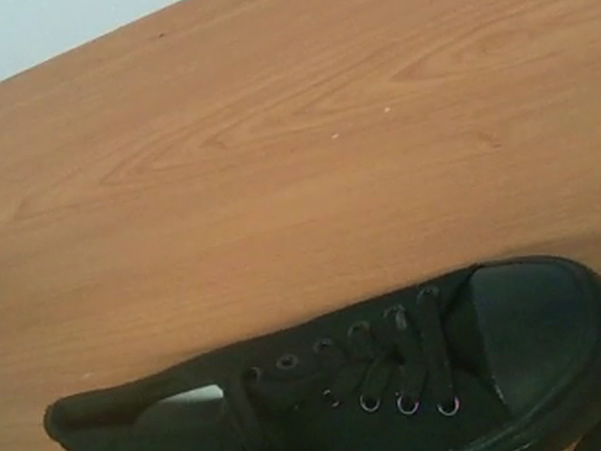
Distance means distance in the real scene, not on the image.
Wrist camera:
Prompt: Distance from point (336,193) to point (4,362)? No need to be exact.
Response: 0.26 metres

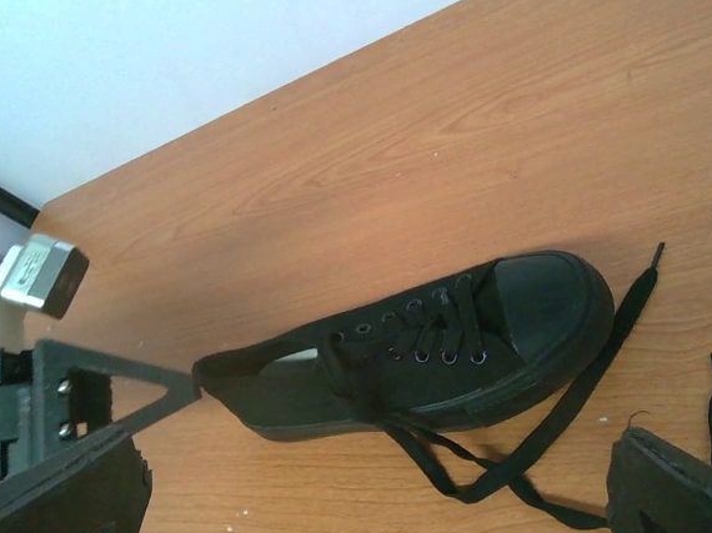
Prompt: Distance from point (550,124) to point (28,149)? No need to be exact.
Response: 0.77 metres

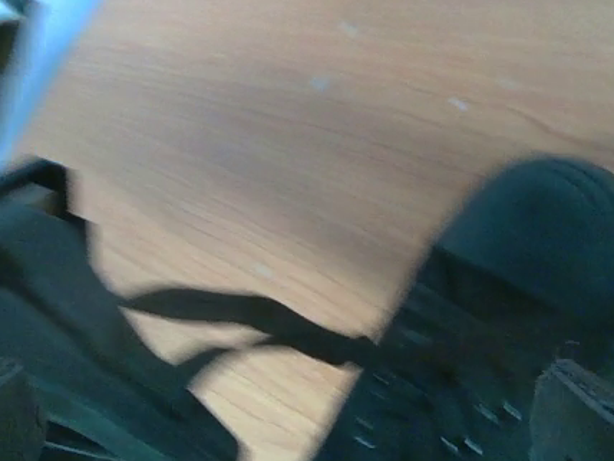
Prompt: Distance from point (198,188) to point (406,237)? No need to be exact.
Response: 0.17 metres

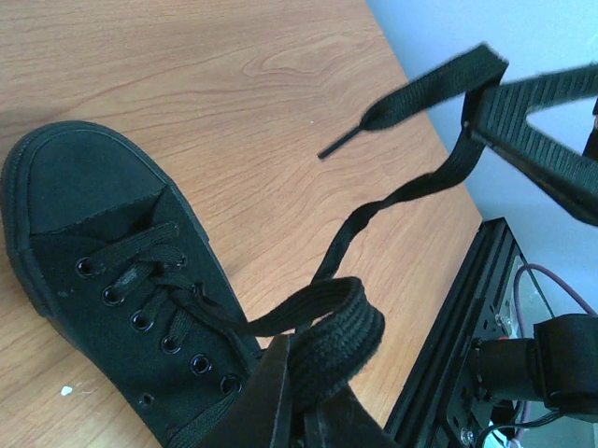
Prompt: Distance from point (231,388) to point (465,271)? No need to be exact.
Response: 0.41 metres

